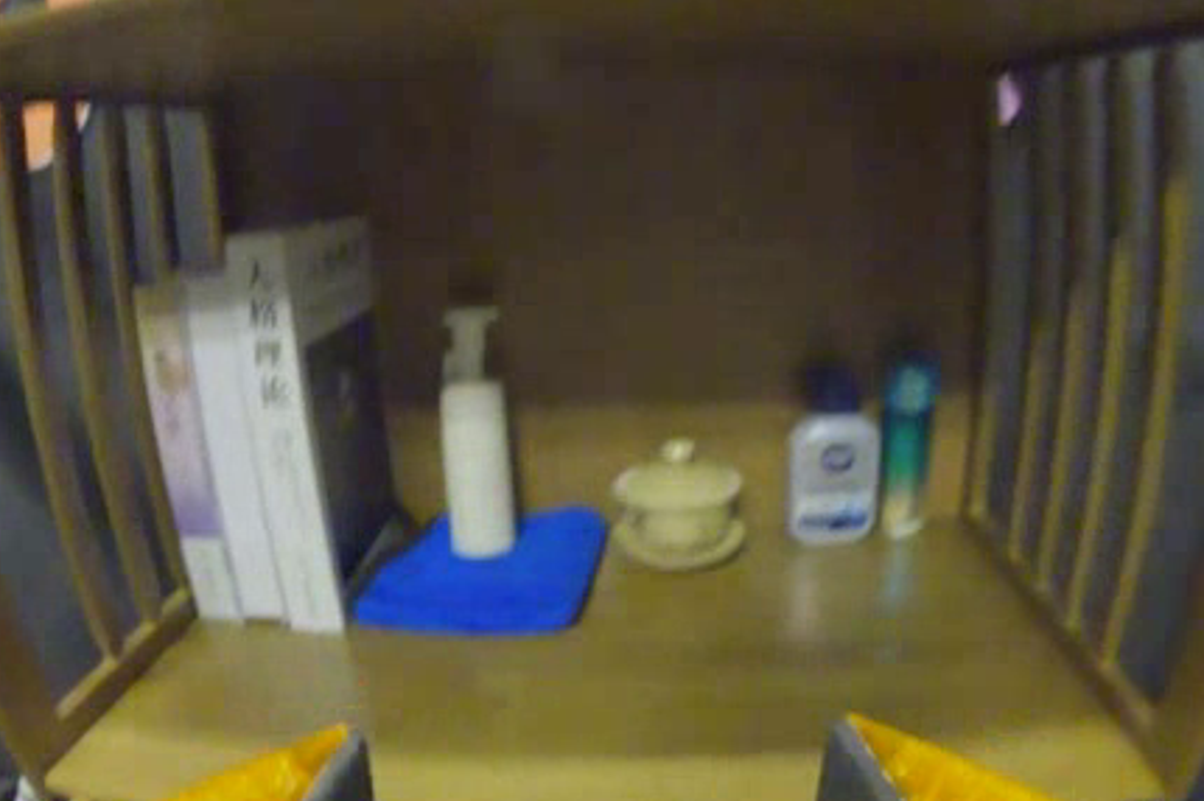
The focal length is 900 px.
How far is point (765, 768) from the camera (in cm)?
37.6
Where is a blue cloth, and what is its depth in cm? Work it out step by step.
Pixel: (488, 600)
Endpoints: (379, 571), (595, 571)
Apparent size = 595 - 379 = 216 px
Physical size ≈ 13.5 cm
Depth = focal length * physical size / apparent size = 900 * 13.5 / 216 = 56.2 cm
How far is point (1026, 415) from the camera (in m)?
0.515
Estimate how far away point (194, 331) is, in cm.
46.4
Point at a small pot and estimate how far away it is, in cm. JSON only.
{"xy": [676, 494], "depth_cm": 56.7}
